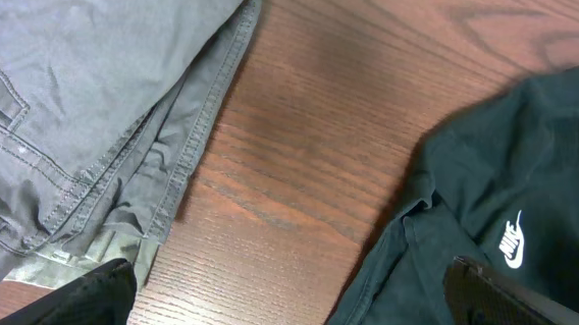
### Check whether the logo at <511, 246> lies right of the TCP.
Yes.

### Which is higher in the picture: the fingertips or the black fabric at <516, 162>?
The black fabric at <516, 162>.

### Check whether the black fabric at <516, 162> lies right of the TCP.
Yes.

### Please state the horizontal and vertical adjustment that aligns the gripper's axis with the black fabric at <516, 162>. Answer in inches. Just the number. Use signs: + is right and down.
8.0, 2.4

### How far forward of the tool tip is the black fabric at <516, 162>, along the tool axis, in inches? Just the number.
7.7

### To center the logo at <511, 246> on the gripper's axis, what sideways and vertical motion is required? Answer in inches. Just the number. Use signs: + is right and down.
7.6, 4.8

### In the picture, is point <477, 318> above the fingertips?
No.

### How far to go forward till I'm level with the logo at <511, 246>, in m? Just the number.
0.154

